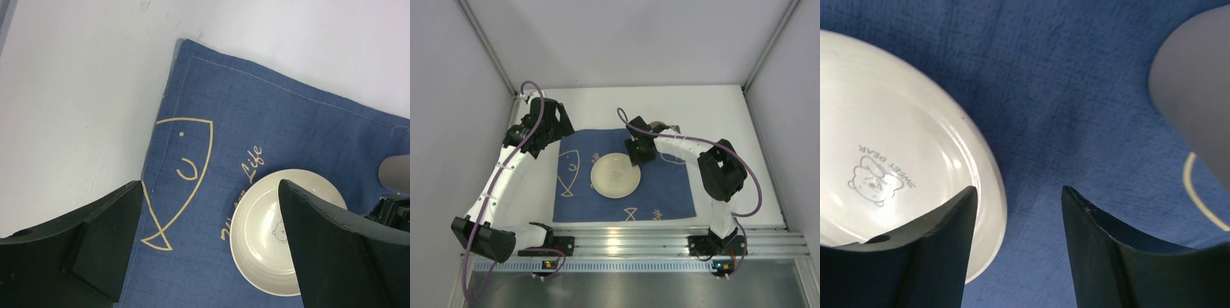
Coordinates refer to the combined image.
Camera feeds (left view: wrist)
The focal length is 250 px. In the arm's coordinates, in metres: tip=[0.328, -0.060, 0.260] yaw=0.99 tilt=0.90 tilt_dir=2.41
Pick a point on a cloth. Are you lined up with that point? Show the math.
Cloth: pixel (256, 109)
Spot straight below the gripper: (183, 169)
Offset right in the picture ~ 0.113 m
Offset up in the picture ~ 0.093 m
Picture right, in the arm's axes = (cos(yaw), sin(yaw)) = (cos(0.99), sin(0.99)) = (0.549, 0.836)
Picture up, in the arm's axes = (-sin(yaw), cos(yaw)) = (-0.836, 0.549)
Move = offset right * picture right + offset up * picture up = 0.113 * (0.549, 0.836) + 0.093 * (-0.836, 0.549) = (-0.016, 0.146) m
Target = tip + move = (0.328, -0.060) + (-0.016, 0.146) = (0.312, 0.086) m
Distance to move = sqrt((-0.016)**2 + 0.146**2) = 0.147 m
Lined up (within 0.02 m)? 0.147 >= 0.02, so no
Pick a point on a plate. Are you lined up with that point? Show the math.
Plate: pixel (269, 238)
Spot straight below the gripper: (183, 169)
Offset right in the picture ~ 0.139 m
Offset up in the picture ~ -0.111 m
Picture right, in the arm's axes = (cos(yaw), sin(yaw)) = (cos(0.99), sin(0.99)) = (0.549, 0.836)
Picture up, in the arm's axes = (-sin(yaw), cos(yaw)) = (-0.836, 0.549)
Move = offset right * picture right + offset up * picture up = 0.139 * (0.549, 0.836) + (-0.111) * (-0.836, 0.549) = (0.169, 0.055) m
Target = tip + move = (0.328, -0.060) + (0.169, 0.055) = (0.497, -0.005) m
Distance to move = sqrt(0.169**2 + 0.055**2) = 0.178 m
Lined up (within 0.02 m)? 0.178 >= 0.02, so no
